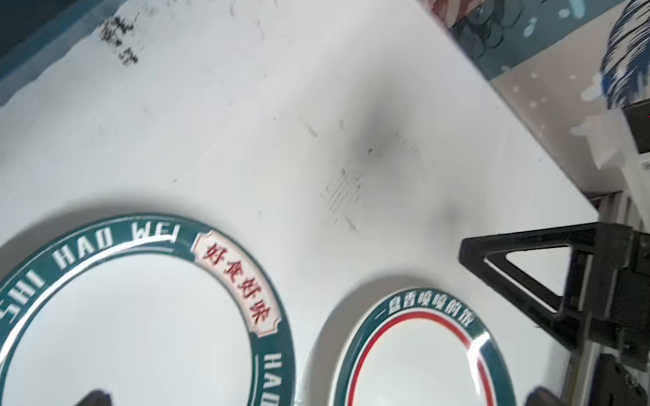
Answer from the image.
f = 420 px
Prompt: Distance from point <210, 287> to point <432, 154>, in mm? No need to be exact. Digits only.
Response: 244

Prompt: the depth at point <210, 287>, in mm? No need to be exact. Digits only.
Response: 286

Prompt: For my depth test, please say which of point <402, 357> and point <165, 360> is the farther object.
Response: point <402, 357>

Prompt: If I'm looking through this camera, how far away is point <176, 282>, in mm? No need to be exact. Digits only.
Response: 276

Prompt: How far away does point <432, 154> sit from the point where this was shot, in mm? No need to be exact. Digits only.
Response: 417

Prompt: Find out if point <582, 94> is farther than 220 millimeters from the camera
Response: yep

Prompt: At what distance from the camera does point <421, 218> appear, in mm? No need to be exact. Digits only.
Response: 392

